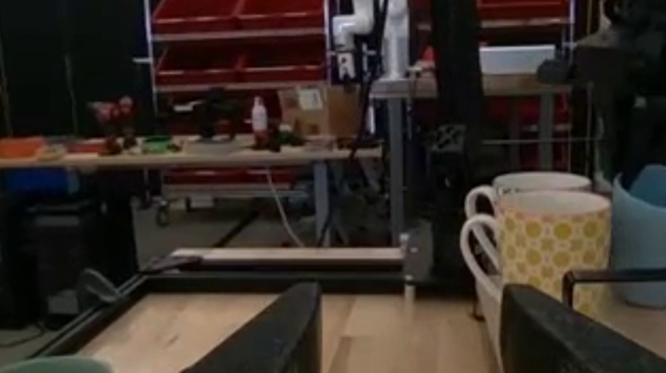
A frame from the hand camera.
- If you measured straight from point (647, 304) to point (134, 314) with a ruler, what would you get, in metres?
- 0.526 m
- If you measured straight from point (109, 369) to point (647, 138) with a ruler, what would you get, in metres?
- 0.441 m
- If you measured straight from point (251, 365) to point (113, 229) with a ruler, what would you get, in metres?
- 3.005 m
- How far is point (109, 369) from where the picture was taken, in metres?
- 0.386 m
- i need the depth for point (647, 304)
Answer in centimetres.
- 62.2 cm
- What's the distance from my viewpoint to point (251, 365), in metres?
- 0.076 m
